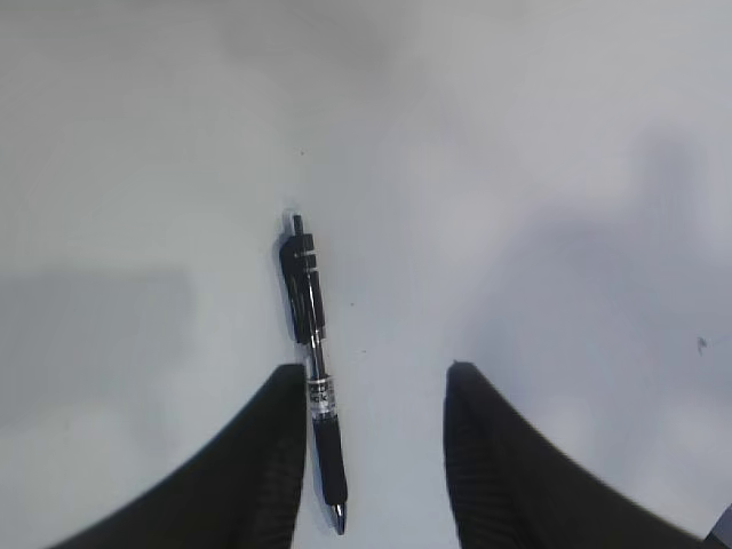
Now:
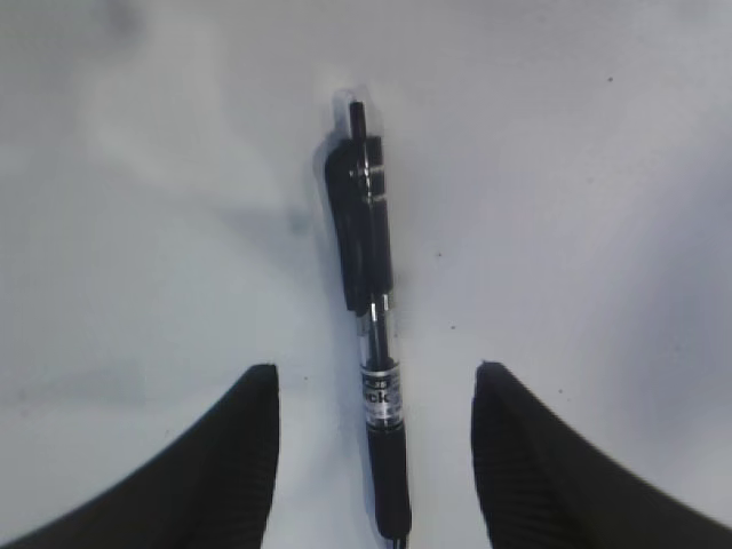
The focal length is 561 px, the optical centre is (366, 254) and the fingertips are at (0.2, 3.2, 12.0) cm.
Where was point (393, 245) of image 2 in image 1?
[323, 298]
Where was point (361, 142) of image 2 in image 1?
[301, 237]
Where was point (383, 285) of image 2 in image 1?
[319, 323]
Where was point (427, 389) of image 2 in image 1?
[350, 394]
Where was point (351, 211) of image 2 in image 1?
[296, 276]
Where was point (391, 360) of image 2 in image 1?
[326, 373]
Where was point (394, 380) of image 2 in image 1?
[329, 385]
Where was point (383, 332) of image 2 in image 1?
[320, 353]
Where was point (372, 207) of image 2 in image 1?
[309, 275]
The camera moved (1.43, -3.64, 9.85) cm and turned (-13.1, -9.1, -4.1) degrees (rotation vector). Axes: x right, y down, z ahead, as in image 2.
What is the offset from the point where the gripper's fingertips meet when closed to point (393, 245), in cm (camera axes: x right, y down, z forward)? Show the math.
In image 1: (323, 298)
Lens distortion: small
Without the rotation = (323, 298) rotated by (13.1, 9.1, 4.1) degrees = (414, 169)
Shift in y = 169 - 245 = -76 px
Pixels from centre = 169 - 254 = -85 px
Depth = (focal length × move down - pixels from centre × move ahead) / shift = (561 × (-3.64) - (-85) × 9.85) / (-76) = (-2042.04 - (-837.25)) / (-76) = -1204.79 / (-76) = 15.9 cm
Right of the camera = (x - centre x) × depth / focal length = (393 - 366) × 15.9 / 561 = 0.8 cm
Down from the camera = (y - centre y) × depth / focal length = (245 - 254) × 15.9 / 561 = -0.3 cm
From the fingertips = (right, down, depth) - fingertips = (0.8, -0.3, 15.9) - (0.2, 3.2, 12.0) = (0.6, -3.5, 3.9) cm
Is that point where the fingertips would close? no
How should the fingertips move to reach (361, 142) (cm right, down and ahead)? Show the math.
In image 1: (301, 237)
Lens distortion: small
Without the rotation = (301, 237) rotated by (13.1, 9.1, 4.1) degrees = (396, 104)
Shift in y = 104 - 142 = -38 px
Pixels from centre = 104 - 254 = -150 px
Depth = (focal length × move down - pixels from centre × move ahead) / shift = (561 × (-3.64) - (-150) × 9.85) / (-38) = (-2042.04 - (-1477.5)) / (-38) = -564.54 / (-38) = 14.9 cm
Right of the camera = (x - centre x) × depth / focal length = (361 - 366) × 14.9 / 561 = -0.1 cm
Down from the camera = (y - centre y) × depth / focal length = (142 - 254) × 14.9 / 561 = -3.0 cm
From the fingertips = (right, down, depth) - fingertips = (-0.1, -3.0, 14.9) - (0.2, 3.2, 12.0) = (-0.3, -6.2, 2.9) cm
Is that point where the fingertips would close? no
